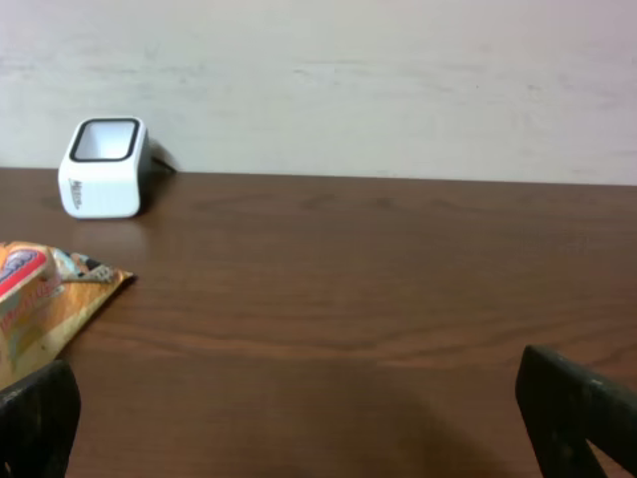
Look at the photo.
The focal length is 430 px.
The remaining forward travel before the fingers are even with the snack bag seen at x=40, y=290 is 7.5in.
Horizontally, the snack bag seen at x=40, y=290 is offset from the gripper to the left.
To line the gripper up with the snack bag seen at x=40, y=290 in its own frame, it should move 7.1in to the left and 3.6in down.
